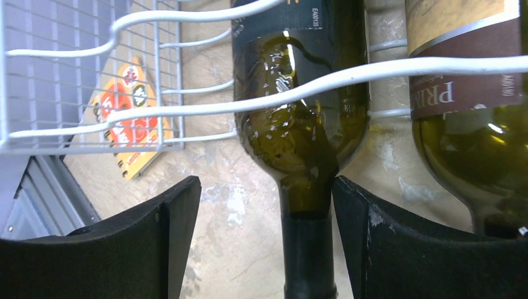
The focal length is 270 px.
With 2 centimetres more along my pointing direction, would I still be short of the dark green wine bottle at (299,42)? Yes.
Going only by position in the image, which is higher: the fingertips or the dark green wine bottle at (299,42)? The dark green wine bottle at (299,42).
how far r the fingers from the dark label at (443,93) Approximately 91 millimetres.
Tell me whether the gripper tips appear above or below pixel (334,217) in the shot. Above.
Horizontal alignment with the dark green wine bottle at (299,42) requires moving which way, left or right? Right.
